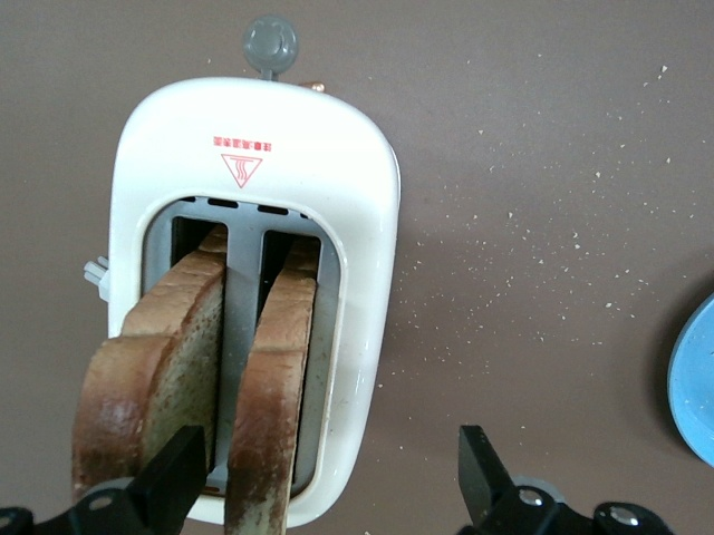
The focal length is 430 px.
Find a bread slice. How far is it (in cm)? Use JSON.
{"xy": [263, 443], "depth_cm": 12.4}
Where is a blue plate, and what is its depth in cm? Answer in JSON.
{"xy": [690, 387], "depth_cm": 34.9}
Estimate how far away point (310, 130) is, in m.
0.17
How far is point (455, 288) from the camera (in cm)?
35.1
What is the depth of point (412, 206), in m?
0.34
